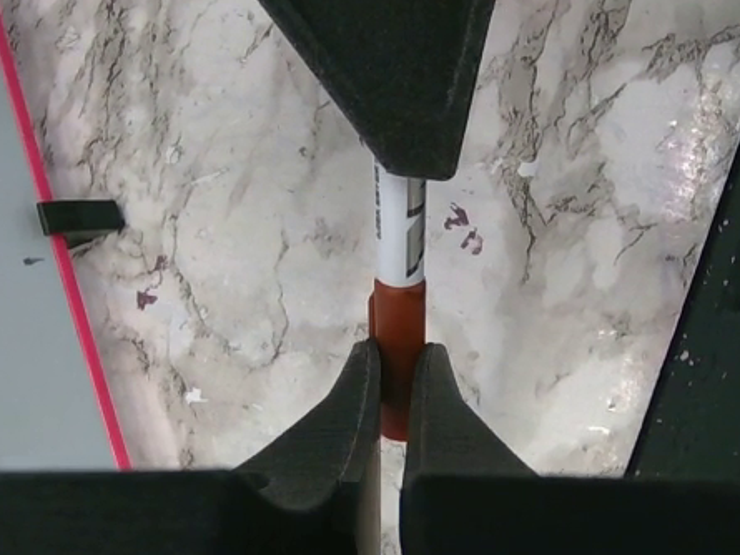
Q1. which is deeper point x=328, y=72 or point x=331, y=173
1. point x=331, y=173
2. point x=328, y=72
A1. 1

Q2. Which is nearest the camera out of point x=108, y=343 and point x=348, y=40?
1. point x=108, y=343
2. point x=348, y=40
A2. 2

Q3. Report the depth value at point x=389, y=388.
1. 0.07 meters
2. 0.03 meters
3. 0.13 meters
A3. 3

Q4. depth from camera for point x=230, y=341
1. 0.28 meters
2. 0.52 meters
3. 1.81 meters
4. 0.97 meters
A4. 1

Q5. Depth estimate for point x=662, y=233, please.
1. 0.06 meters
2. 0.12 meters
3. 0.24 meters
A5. 3

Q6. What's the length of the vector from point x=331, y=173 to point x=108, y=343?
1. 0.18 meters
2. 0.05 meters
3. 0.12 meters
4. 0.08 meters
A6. 3

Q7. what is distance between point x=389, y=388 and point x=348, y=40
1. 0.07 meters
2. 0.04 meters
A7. 1

